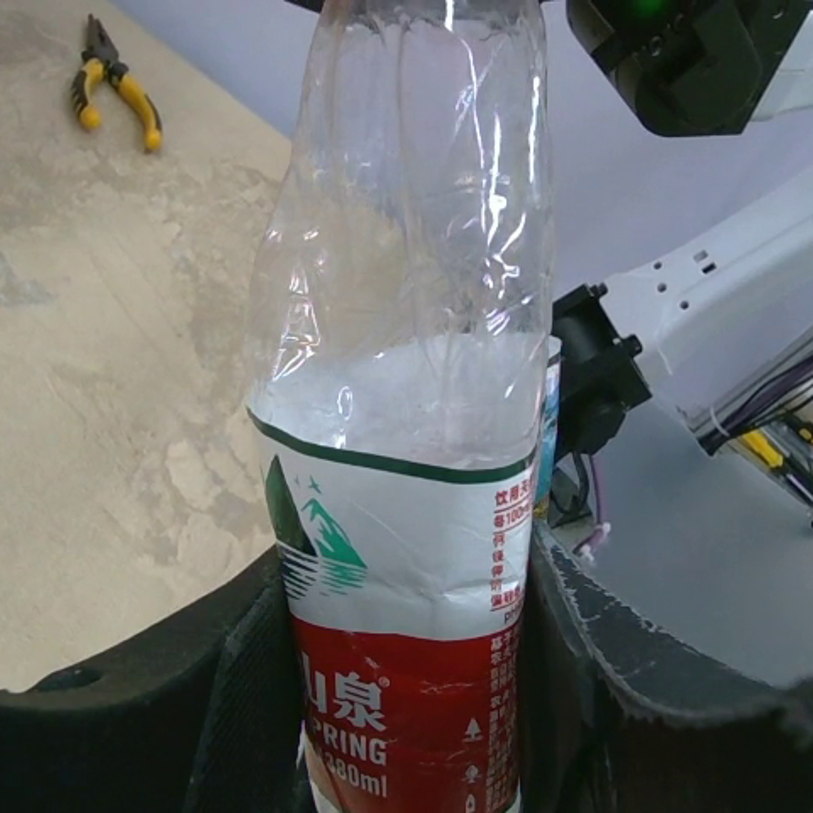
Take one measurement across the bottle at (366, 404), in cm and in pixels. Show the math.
Real size ≈ 4.1 cm
Edge pixels: (248, 402), (541, 408)
Size in the image = √((541 - 248)² + (408 - 402)²) = 293 px
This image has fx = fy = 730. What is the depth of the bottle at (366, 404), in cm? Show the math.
Distance from the camera = focal length · real size / size in the image = 730 · 4.1 / 293 = 10.2 cm
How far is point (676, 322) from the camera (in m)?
0.45
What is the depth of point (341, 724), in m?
0.11
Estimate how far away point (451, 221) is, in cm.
9.9
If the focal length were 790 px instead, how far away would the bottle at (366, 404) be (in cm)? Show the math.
Distance from the camera = focal length · real size / size in the image = 790 · 4.1 / 293 = 11.1 cm
